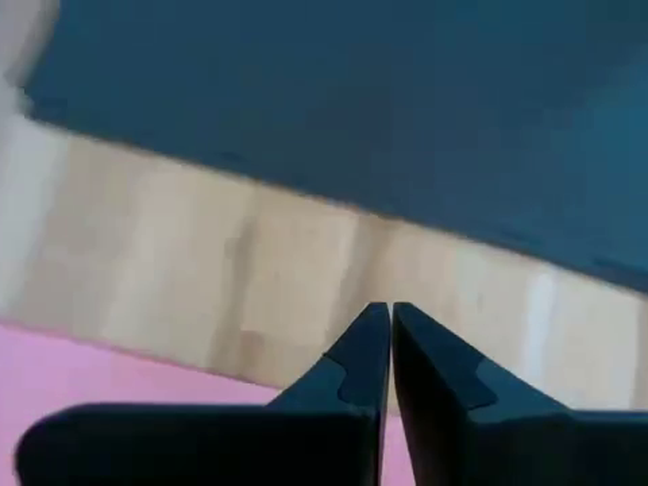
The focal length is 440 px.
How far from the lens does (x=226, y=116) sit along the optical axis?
0.643 ft

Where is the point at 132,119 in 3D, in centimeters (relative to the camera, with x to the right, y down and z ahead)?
(-8.4, -5.4, 19.8)

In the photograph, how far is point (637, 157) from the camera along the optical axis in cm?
18.2

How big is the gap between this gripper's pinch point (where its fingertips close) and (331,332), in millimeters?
74

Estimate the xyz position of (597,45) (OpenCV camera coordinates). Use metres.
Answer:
(0.125, -0.091, 0.191)

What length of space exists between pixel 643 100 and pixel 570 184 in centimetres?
5.3

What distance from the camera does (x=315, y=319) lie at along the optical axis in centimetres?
18.1

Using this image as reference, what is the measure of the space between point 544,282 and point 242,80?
0.159m

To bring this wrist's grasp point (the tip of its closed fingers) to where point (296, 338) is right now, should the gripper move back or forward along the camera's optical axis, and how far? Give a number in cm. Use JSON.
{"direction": "forward", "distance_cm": 7.1}

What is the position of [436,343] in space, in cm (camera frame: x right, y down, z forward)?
(2.1, 1.8, 7.8)

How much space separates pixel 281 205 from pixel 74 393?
4.47 inches

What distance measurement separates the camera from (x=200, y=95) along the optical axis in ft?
0.651

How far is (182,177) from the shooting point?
0.639 ft

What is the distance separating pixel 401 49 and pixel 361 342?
6.33 inches

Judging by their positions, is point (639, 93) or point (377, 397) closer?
point (377, 397)

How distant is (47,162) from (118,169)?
0.031 meters

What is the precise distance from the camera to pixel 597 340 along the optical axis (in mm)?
172

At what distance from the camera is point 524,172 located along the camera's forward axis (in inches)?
7.23

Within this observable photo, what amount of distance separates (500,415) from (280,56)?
185mm

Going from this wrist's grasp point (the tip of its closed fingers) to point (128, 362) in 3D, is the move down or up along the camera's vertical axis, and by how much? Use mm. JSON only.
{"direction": "down", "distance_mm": 29}

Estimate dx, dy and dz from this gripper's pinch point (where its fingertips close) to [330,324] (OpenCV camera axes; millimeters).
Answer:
(-14, 13, 71)

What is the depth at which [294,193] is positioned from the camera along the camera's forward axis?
0.191 meters

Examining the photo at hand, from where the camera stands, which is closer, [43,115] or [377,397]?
[377,397]

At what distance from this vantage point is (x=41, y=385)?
184mm
